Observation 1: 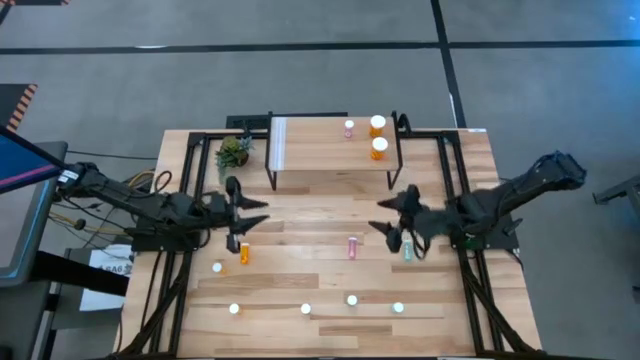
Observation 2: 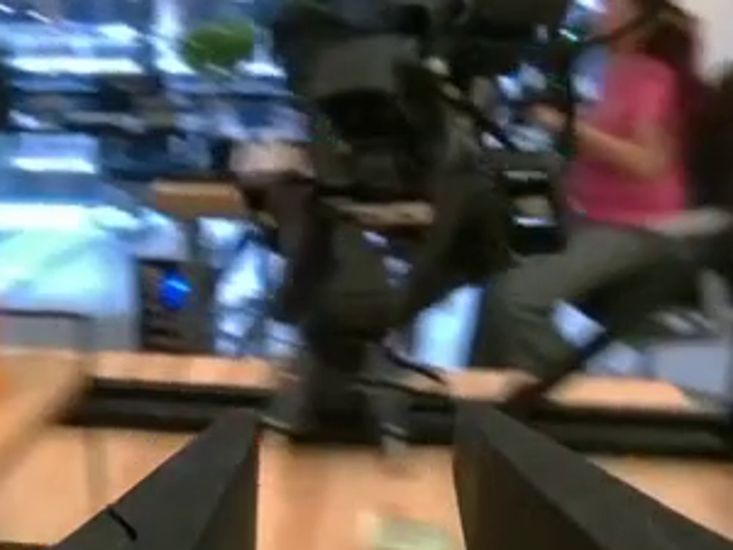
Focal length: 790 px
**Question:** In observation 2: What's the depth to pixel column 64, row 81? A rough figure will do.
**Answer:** 410 centimetres

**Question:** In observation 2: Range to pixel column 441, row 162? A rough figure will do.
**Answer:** 42 centimetres

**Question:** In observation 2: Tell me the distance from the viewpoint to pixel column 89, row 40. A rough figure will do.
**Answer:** 416 centimetres

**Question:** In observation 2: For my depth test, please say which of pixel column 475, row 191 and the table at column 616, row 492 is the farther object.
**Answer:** pixel column 475, row 191

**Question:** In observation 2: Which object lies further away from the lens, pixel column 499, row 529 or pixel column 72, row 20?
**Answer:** pixel column 72, row 20

